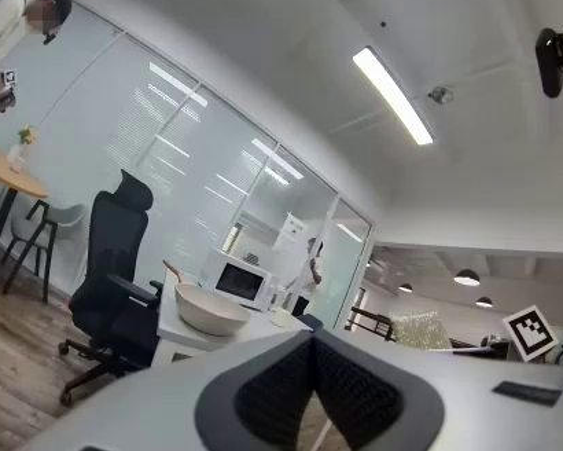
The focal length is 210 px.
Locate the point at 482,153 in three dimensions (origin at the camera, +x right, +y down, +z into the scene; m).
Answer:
(3.014, -1.121, 2.199)

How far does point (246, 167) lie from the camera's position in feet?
7.441

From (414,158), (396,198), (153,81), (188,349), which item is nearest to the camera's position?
(188,349)

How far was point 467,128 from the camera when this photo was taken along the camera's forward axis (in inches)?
79.85

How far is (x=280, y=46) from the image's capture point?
2.088 m

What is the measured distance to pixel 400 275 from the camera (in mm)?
4531

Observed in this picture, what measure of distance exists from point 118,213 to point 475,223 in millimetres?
3602

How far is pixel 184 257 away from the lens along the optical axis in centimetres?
196.5

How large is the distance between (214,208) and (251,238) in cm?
52.1

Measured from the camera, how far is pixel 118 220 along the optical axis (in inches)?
40.01

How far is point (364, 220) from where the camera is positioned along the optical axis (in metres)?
3.321

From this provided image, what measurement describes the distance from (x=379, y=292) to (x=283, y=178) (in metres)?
4.004

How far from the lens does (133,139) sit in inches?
67.24

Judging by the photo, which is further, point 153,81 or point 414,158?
point 414,158

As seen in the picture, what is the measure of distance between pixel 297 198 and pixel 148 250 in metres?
1.752

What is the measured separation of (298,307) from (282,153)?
6.532 feet

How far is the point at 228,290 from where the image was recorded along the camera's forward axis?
3.920 feet

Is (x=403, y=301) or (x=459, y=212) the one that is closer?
(x=459, y=212)

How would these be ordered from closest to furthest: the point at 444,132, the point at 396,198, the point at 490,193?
the point at 490,193
the point at 444,132
the point at 396,198

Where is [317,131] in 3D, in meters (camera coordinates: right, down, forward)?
(0.491, -1.328, 2.729)

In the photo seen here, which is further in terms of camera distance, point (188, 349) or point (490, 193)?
point (490, 193)

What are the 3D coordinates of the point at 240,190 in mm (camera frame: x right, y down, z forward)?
(-443, -382, 2241)

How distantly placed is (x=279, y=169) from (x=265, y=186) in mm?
285
